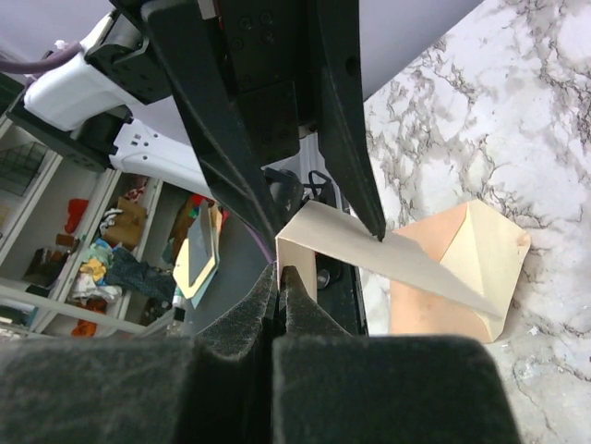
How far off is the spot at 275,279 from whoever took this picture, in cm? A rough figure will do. approximately 13 cm
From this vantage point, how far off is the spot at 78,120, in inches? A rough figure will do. approximately 16 in
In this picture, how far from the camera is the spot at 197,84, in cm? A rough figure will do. approximately 14 cm
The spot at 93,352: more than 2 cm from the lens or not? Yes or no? yes
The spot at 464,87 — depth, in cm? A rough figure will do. approximately 50 cm
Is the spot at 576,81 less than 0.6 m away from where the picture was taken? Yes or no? yes
